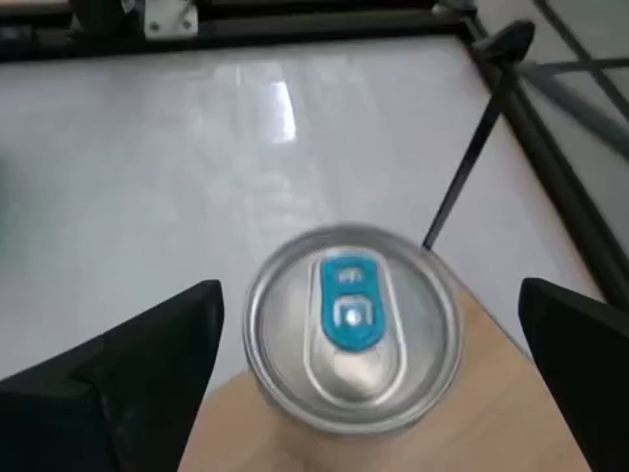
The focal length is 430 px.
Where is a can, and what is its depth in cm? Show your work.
Position in the image: (353, 323)
Edges: (352, 226), (352, 434)
Size in pixels = 434 − 226 = 208 px
True size ≈ 5.1 cm
Depth = focal length × true size / size in pixels = 430 × 5.1 / 208 = 10.5 cm
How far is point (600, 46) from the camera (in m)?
1.994
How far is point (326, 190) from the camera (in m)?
0.344
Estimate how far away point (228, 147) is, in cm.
36.5
